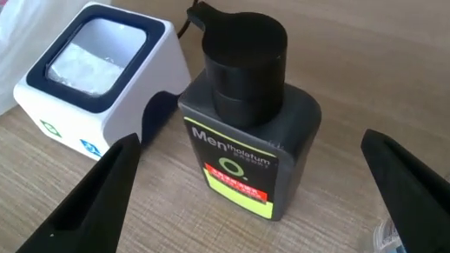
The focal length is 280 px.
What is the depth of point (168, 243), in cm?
20.6
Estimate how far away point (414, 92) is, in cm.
25.9
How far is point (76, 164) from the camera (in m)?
0.244
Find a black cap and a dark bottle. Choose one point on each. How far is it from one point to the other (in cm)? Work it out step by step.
Black cap: pixel (244, 42), depth ~ 10.5 cm
Dark bottle: pixel (252, 117), depth ~ 11.9 cm
Gap across the image ~ 2.7 cm
Depth gap = 11.9 - 10.5 = 1.4 cm
Total distance = sqrt(gap across the image**2 + depth gap**2) = sqrt(2.7**2 + 1.4**2) = 3.0 cm
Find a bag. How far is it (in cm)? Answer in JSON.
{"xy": [5, 30], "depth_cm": 23.8}
